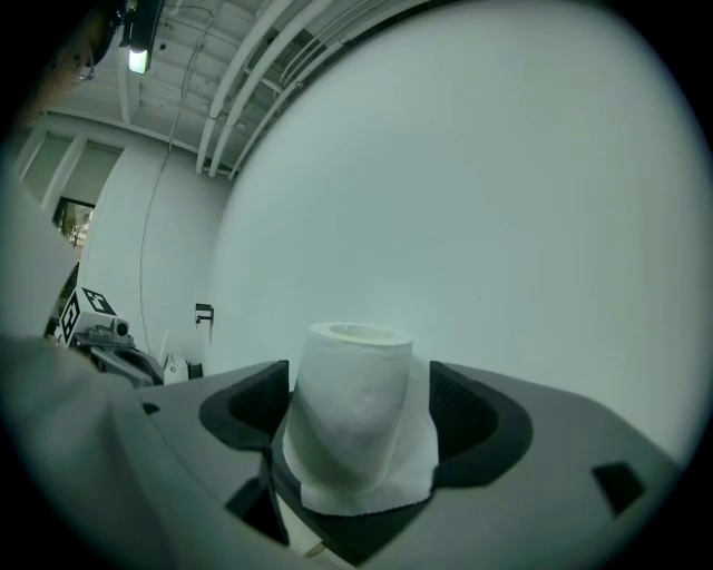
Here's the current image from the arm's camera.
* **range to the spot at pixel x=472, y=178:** 10.6 cm
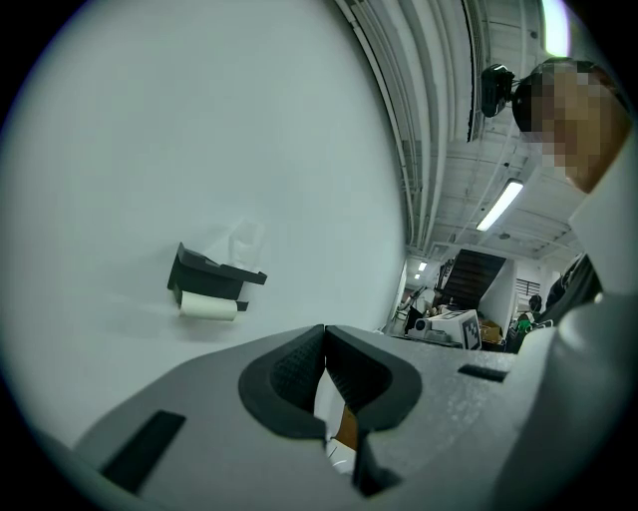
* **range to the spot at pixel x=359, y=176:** 76.6 cm
